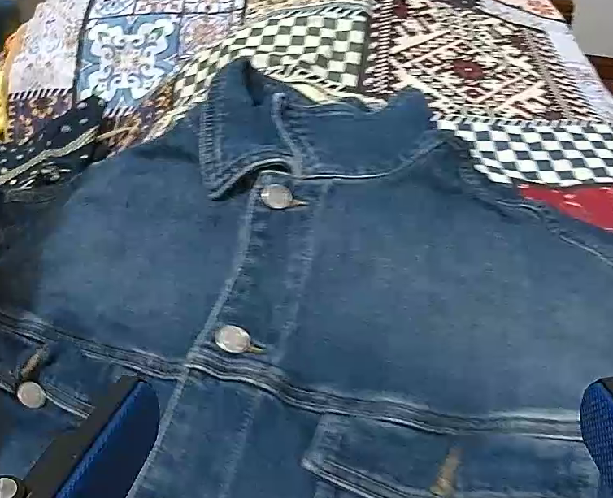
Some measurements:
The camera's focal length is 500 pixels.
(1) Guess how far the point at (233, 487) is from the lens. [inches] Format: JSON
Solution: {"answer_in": 8.4}
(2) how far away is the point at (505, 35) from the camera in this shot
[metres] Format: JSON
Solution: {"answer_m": 0.538}
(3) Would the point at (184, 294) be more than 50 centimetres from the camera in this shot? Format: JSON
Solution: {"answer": false}
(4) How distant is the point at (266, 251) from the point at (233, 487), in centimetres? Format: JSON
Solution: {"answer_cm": 14.3}
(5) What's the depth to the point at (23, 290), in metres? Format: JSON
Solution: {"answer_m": 0.312}
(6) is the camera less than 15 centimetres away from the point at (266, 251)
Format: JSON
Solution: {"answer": false}
